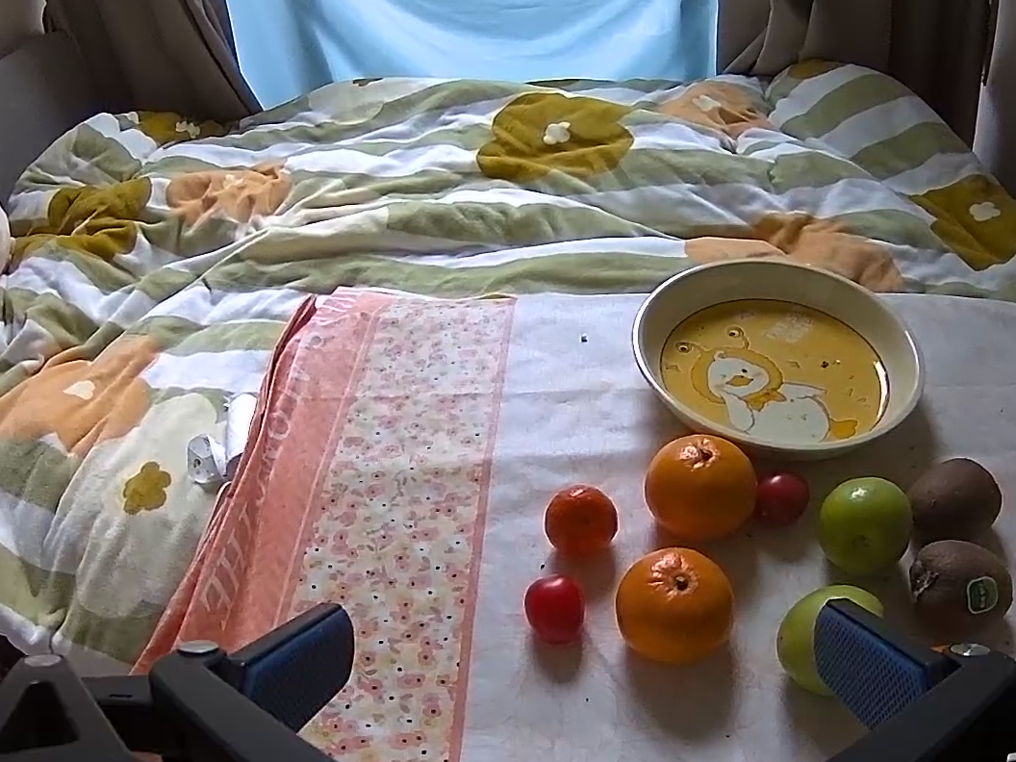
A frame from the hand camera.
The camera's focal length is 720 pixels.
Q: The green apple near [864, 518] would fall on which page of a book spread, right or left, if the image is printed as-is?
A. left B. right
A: B
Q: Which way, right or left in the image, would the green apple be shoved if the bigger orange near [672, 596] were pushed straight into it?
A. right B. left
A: A
